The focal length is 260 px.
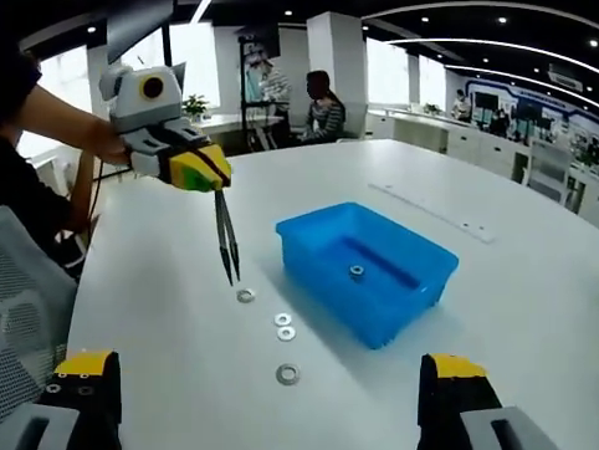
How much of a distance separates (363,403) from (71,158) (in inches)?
192.77

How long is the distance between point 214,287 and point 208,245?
94mm

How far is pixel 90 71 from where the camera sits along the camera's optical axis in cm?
269.4

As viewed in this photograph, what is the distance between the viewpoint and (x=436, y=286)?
0.669 ft

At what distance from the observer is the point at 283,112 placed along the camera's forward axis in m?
2.535

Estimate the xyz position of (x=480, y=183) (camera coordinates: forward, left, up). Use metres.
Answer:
(0.639, -0.540, 0.129)

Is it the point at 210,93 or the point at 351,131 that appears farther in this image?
the point at 210,93

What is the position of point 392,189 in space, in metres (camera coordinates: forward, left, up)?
(0.548, -0.204, 0.078)

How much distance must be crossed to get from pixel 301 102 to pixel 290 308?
467.0 centimetres

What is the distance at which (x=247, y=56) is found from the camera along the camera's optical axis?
5.838ft

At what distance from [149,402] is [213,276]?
166 mm

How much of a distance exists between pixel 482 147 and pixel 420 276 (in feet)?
8.151

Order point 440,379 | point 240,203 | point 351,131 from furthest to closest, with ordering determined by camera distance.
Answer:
point 351,131
point 240,203
point 440,379

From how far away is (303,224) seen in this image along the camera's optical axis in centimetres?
30.8

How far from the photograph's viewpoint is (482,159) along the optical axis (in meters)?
2.002

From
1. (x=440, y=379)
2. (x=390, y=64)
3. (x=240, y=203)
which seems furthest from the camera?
(x=390, y=64)

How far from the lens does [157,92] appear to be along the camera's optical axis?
0.213m

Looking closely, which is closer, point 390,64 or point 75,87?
point 75,87

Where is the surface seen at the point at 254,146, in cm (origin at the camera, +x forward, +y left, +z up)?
(246.5, 43.2, 77.8)

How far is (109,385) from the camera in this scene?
0.064 m

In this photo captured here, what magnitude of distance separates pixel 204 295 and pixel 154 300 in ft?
0.192

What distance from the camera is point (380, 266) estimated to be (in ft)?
0.994

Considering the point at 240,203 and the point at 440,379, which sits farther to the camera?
the point at 240,203
